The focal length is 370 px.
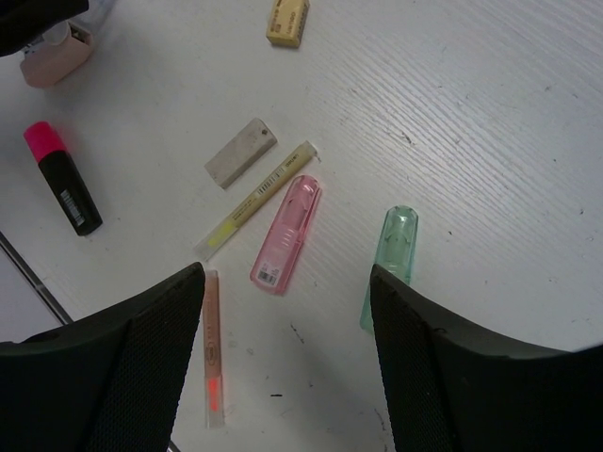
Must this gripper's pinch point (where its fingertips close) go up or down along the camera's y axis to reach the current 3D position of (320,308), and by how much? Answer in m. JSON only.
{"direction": "down", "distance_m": 0.038}

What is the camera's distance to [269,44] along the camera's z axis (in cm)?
27.0

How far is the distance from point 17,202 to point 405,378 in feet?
1.282

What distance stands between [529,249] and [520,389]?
204mm

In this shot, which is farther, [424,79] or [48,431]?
[424,79]

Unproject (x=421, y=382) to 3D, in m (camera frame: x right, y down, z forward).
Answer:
(0.028, 0.036, 0.086)

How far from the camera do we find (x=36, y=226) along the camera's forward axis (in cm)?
33.8

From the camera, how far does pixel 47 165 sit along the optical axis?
311 mm

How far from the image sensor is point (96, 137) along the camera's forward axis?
1.040ft

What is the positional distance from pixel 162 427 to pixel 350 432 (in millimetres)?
186

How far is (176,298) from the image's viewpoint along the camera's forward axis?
11.6cm

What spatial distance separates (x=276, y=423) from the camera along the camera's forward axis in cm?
27.1

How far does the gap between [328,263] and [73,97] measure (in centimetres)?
27.1

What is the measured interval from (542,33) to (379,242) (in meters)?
0.160

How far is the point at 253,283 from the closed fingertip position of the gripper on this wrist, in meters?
0.131

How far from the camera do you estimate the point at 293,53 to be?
265 millimetres

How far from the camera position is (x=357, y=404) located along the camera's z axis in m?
0.253

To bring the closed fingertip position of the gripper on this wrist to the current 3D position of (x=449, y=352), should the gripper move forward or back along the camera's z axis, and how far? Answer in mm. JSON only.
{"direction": "back", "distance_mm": 79}

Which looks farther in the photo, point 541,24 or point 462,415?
point 541,24

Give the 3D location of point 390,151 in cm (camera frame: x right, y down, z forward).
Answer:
(5.9, -5.4, 24.6)

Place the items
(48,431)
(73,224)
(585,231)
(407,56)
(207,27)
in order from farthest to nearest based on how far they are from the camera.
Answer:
(73,224) → (207,27) → (407,56) → (585,231) → (48,431)

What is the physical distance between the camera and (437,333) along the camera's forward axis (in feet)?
0.267

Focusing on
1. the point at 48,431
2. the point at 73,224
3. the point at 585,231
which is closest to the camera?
the point at 48,431

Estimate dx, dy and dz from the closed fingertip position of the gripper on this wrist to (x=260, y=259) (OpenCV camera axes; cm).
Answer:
(-2.3, 0.3, 11.1)

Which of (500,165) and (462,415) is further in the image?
(500,165)

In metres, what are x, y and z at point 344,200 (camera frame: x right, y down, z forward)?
(0.029, -0.022, 0.255)

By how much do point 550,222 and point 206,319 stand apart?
9.45 inches
